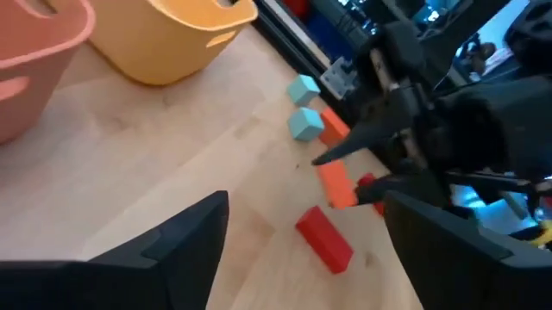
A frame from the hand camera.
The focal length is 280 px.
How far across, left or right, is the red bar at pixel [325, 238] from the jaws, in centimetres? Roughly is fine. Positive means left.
-3
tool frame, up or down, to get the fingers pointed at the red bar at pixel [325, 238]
down
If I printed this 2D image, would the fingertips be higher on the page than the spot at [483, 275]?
yes
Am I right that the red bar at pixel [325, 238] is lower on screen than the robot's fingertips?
yes
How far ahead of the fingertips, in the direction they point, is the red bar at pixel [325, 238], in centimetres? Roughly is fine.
13
